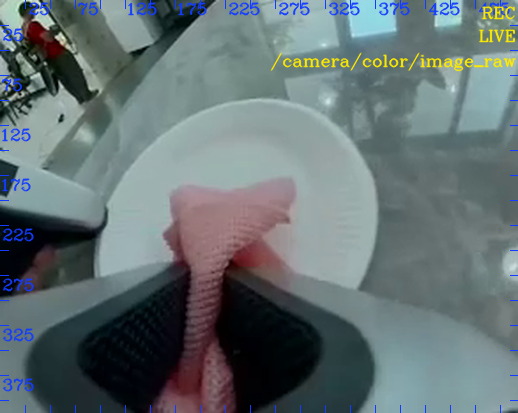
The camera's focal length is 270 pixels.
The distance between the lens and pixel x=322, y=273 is 11.7 cm.
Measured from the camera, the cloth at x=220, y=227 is 11.0 cm away.
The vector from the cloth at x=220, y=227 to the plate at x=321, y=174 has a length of 5.9 cm.
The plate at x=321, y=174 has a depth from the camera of 13.6 cm.
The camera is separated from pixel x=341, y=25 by 21.4 cm.
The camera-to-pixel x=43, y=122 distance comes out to 263.9 cm.
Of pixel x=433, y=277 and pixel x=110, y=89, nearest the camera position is pixel x=433, y=277.
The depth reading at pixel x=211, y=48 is 26.9 cm.
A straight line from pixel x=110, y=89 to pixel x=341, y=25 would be 300.8 cm long.
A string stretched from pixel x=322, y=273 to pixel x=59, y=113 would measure 370.7 cm.
